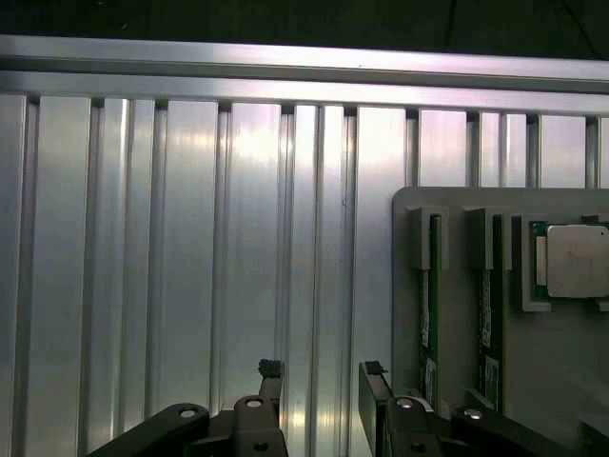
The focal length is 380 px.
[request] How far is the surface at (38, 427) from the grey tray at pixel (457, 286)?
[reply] 27.1 centimetres
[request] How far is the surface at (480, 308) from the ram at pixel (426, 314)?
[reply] 3.6 centimetres
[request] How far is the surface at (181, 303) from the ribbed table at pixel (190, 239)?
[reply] 4.0 centimetres
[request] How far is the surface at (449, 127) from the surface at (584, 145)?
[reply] 9.1 centimetres
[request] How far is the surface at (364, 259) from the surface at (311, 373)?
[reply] 7.6 centimetres
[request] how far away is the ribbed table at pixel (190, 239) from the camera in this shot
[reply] 23.3 centimetres
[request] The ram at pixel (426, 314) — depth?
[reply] 22.2 centimetres
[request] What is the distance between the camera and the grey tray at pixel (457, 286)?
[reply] 22.8 centimetres
